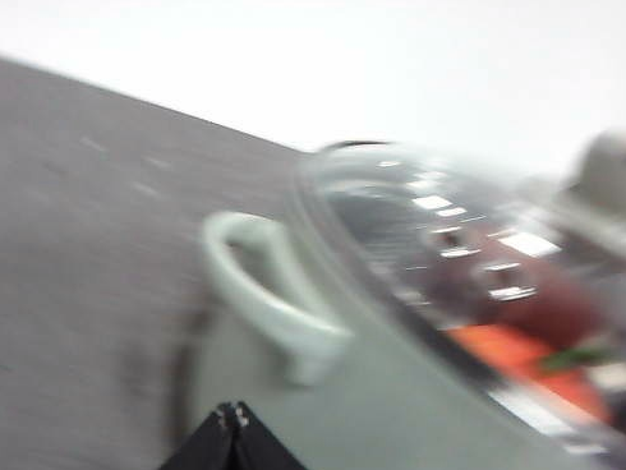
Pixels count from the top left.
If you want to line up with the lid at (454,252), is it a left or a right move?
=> right
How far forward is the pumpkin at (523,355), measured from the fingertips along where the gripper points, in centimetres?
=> about 13.9cm
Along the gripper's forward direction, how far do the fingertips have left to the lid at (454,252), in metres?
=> about 0.194m
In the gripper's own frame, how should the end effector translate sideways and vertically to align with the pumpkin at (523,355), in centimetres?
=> 13.3cm to the right and 4.5cm down
